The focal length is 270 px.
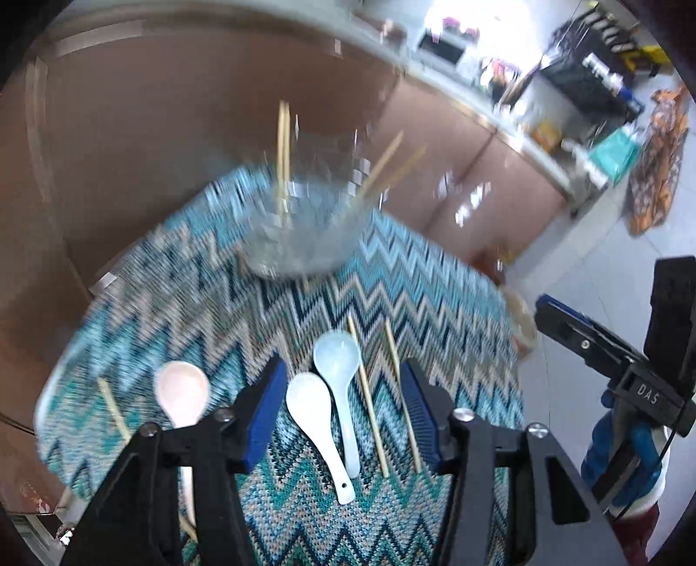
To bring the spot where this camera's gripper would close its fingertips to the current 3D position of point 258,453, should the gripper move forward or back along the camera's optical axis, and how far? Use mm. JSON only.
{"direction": "back", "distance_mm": 60}

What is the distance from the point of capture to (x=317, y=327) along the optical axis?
0.30m

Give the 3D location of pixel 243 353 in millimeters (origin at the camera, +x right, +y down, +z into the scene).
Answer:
(-102, 61, 252)

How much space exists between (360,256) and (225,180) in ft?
0.88

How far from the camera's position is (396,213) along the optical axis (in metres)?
1.26

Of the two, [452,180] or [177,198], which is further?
[452,180]

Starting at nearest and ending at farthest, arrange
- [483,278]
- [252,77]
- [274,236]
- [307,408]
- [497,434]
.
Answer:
1. [497,434]
2. [307,408]
3. [274,236]
4. [252,77]
5. [483,278]

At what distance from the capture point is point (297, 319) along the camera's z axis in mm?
302

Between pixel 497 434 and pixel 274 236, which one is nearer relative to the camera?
pixel 497 434

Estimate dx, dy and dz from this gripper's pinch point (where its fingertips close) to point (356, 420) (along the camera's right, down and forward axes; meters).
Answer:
(0.013, 0.096, 0.123)

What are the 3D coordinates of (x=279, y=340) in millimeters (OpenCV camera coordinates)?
(-70, 50, 277)

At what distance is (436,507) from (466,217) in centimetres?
116.9

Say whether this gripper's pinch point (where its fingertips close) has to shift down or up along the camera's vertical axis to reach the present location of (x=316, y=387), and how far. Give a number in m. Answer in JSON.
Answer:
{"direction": "down", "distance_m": 0.056}

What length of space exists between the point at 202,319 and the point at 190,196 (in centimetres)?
22.5

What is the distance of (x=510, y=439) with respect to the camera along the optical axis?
0.206ft

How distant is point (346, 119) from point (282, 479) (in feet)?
2.88

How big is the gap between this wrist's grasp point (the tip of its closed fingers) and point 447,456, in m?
0.08

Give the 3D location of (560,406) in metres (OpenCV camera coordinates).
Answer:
(0.739, 0.387, 0.627)

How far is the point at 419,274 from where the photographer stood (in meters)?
0.44

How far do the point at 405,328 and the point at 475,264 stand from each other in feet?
3.44

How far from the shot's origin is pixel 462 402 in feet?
1.03

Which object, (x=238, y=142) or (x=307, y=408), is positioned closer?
(x=307, y=408)

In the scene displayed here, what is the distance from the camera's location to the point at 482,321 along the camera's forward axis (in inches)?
17.17

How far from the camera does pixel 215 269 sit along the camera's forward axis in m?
0.29

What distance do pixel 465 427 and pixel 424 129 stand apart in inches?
46.17

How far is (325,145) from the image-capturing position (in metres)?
0.71

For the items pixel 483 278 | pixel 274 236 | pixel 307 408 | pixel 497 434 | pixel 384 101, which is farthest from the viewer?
pixel 384 101
